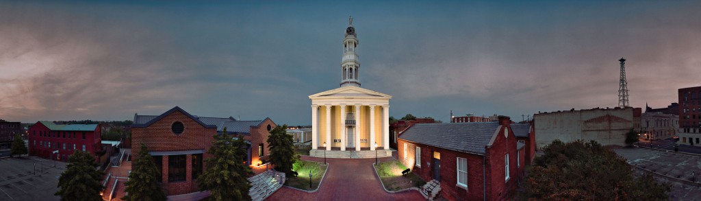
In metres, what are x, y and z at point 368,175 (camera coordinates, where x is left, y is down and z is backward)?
(-1.73, 7.18, -23.28)

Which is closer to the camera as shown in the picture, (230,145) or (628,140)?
(230,145)

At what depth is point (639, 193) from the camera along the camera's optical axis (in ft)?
31.2

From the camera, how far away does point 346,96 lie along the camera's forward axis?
1398 inches

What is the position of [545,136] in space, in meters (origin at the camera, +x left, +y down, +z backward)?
(-37.21, 6.91, -46.50)

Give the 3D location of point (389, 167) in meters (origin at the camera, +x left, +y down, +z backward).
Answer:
(-4.10, 7.12, -25.91)

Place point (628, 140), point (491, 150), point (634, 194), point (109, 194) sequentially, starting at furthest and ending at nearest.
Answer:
1. point (628, 140)
2. point (109, 194)
3. point (491, 150)
4. point (634, 194)

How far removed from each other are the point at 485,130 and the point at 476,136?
29.4 inches

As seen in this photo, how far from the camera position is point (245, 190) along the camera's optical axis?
1502cm

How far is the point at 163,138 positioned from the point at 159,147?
63 centimetres

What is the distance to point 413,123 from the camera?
32344mm

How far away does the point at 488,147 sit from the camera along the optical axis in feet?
45.9

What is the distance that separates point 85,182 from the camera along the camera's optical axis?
1508 centimetres

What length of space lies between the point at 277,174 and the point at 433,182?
12.8m

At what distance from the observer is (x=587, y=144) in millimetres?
22344

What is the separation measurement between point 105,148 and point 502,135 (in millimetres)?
60600

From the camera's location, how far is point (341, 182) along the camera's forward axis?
21312mm

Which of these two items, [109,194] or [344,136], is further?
[344,136]

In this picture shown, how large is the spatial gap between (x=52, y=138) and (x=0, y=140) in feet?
156

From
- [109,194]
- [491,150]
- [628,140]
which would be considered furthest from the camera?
[628,140]

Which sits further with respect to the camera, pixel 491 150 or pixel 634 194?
pixel 491 150

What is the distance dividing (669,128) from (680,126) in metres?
4.74

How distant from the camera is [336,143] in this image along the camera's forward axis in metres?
38.9
